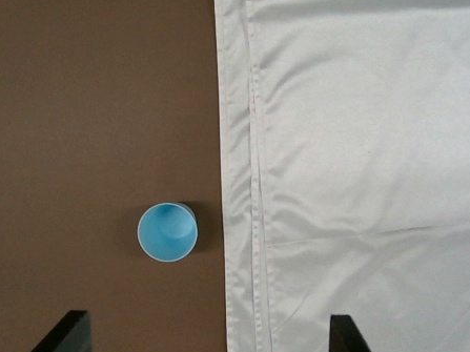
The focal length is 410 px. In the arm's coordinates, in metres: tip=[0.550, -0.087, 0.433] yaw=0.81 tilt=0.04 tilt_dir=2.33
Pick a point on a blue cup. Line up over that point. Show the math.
Blue cup: at (166, 227)
Spot straight below the gripper: (229, 208)
Error right in the picture ≈ -0.093 m
Error up in the picture ≈ -0.027 m
Picture right, in the arm's axes = (cos(yaw), sin(yaw)) = (cos(0.81), sin(0.81)) = (0.689, 0.724)
Picture up, in the arm's axes = (-sin(yaw), cos(yaw)) = (-0.724, 0.689)
Move = error right × picture right + error up × picture up = -0.093 × (0.689, 0.724) + (-0.027) × (-0.724, 0.689) = (-0.045, -0.086) m
Goal = tip + move = (0.550, -0.087) + (-0.045, -0.086) = (0.505, -0.173) m
Length of the move = √((-0.045)² + (-0.086)²) = 0.097 m
Lined up already (within 0.02 m)? 0.097 ≥ 0.02, so no
